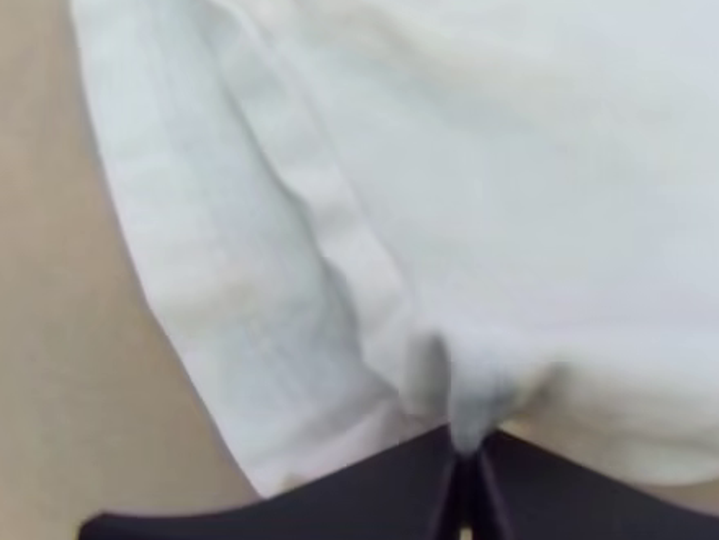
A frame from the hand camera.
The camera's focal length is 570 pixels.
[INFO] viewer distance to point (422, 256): 6.0 inches
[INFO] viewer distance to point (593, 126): 6.2 inches
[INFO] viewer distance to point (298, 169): 6.0 inches
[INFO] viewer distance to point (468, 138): 6.2 inches
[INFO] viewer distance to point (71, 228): 6.0 inches
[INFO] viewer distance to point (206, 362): 5.9 inches
